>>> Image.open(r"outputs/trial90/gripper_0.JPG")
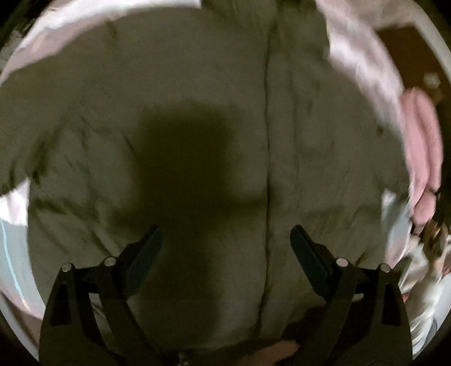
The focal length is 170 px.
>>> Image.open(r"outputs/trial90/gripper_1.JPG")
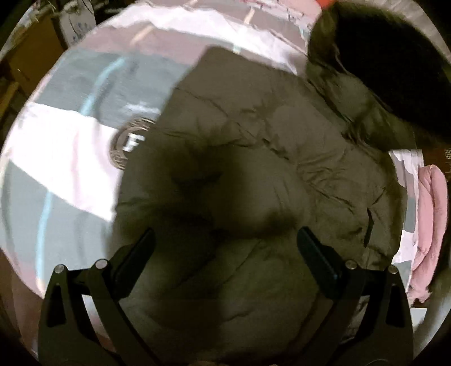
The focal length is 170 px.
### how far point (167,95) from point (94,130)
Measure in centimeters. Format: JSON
{"answer_cm": 12.5}

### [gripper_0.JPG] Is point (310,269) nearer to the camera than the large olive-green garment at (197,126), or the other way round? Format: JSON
{"answer": "point (310,269)"}

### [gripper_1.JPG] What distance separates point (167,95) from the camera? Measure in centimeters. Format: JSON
{"answer_cm": 23.1}

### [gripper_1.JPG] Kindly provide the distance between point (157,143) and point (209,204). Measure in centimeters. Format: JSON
{"answer_cm": 9.1}

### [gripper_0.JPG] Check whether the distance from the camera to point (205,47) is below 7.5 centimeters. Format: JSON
{"answer": false}

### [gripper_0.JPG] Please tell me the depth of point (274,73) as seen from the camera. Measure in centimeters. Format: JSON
{"answer_cm": 22.4}

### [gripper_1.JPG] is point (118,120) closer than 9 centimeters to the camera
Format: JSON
{"answer": false}

